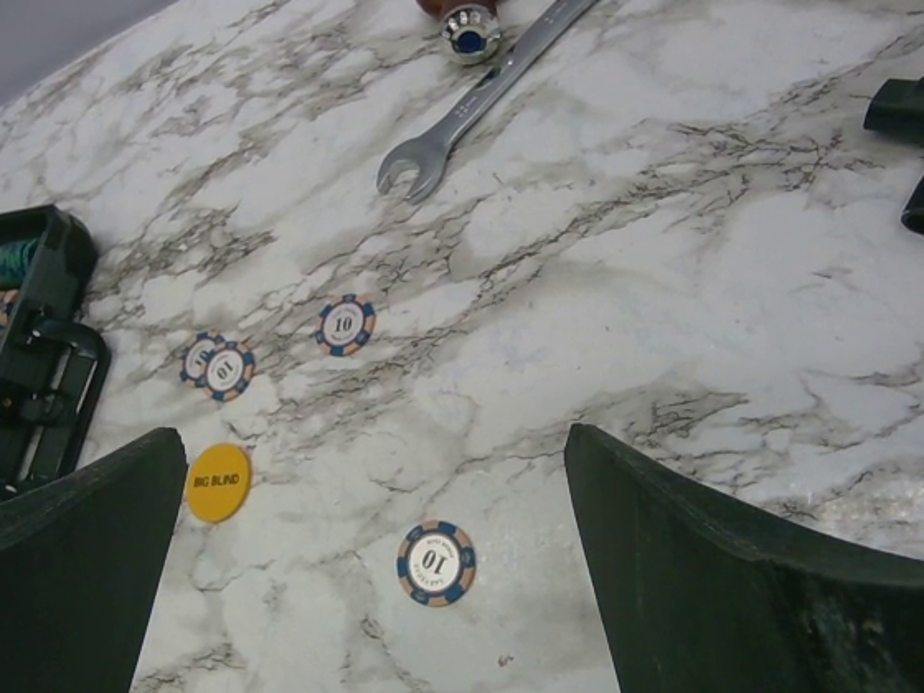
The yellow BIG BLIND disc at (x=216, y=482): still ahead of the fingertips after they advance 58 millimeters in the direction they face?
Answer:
yes
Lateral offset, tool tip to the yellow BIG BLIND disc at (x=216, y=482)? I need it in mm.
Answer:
104 to the left
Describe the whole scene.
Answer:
A white surface with grey-brown marble veining holds several round chips and a metal tool, with a dark container partly visible at the left edge. Two dark gripper fingers reach in from the bottom corners. More objects are cut off at the top and right edges.
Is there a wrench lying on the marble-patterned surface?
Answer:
Yes, a silver wrench is lying on it.
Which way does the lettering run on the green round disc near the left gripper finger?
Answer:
That disc is yellow, not green; its lettering runs roughly left to right.
